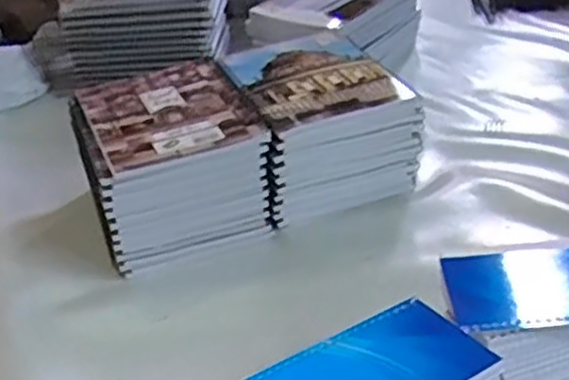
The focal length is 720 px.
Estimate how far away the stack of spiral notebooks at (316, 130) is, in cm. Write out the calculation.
Edges: (267, 148), (422, 104)
Actual span ≈ 17.6 cm
Apparent span = √((422 − 267)² + (148 − 104)²) = 161 px
Distance = focal length × actual span ÷ apparent span = 720 × 17.6 ÷ 161 = 78.7 cm
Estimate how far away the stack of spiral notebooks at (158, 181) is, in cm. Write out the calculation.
Edges: (153, 71), (206, 248)
Actual span ≈ 19.0 cm
Apparent span = √((206 − 153)² + (248 − 71)²) = 185 px
Distance = focal length × actual span ÷ apparent span = 720 × 19.0 ÷ 185 = 73.9 cm
